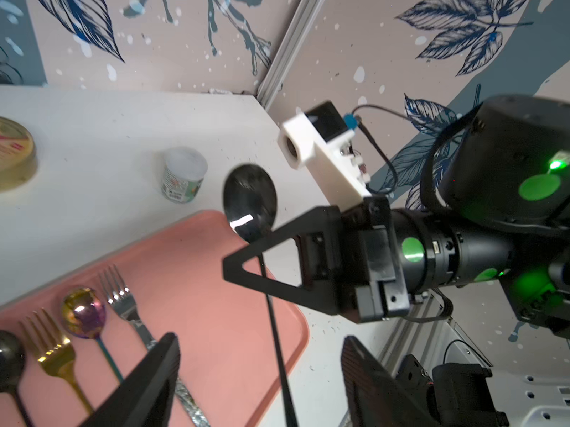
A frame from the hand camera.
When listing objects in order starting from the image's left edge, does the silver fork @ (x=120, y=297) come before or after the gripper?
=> before
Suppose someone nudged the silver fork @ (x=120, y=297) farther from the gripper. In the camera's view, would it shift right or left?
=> left
